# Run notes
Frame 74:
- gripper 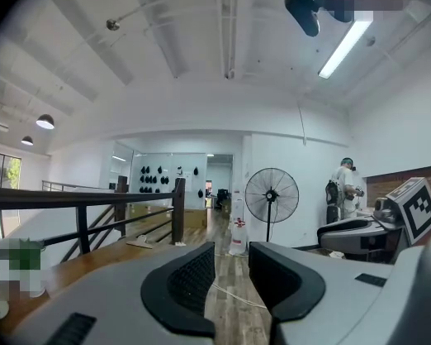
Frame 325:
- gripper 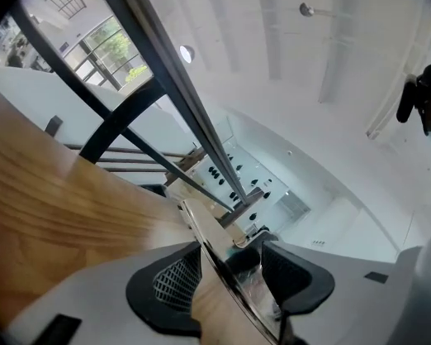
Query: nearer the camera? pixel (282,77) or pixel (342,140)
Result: Pixel (342,140)
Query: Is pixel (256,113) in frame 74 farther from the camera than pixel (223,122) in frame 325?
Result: No
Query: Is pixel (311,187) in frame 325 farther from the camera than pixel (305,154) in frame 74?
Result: Yes
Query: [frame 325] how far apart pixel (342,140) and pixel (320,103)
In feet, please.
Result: Roughly 3.4 feet
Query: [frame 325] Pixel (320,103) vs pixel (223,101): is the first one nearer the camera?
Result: Yes
